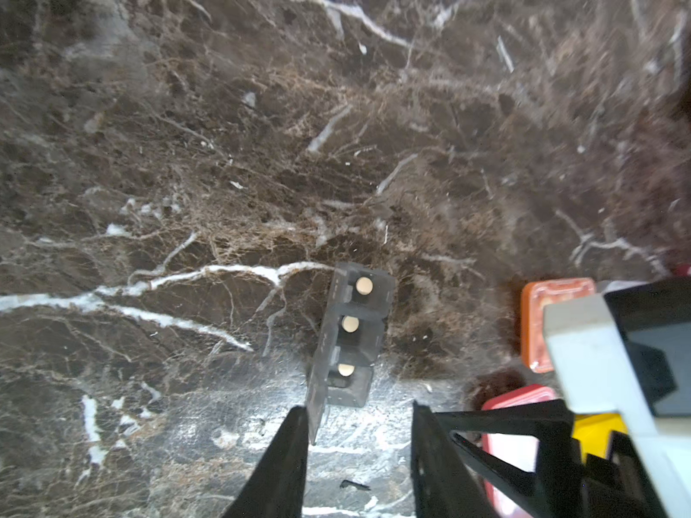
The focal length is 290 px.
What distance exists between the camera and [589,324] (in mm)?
85

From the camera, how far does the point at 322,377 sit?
19.1cm

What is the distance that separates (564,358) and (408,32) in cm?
21.5

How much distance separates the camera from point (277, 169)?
7.40 inches

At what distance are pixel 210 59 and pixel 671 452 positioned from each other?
0.256 metres

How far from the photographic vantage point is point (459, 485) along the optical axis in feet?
0.205

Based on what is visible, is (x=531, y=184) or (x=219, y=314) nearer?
(x=219, y=314)

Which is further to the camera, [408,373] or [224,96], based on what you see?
[408,373]

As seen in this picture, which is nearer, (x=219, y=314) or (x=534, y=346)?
(x=219, y=314)

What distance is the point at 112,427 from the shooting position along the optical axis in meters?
0.175

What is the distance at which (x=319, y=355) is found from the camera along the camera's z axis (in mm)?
193

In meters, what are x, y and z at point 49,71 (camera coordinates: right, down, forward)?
(-0.153, -0.091, 0.158)

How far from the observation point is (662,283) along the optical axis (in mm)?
84

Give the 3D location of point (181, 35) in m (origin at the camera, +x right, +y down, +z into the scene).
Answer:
(-0.094, -0.120, 0.171)

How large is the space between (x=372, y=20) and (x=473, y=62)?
0.270 feet

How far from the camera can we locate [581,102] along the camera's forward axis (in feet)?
0.802

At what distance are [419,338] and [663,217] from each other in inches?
11.29
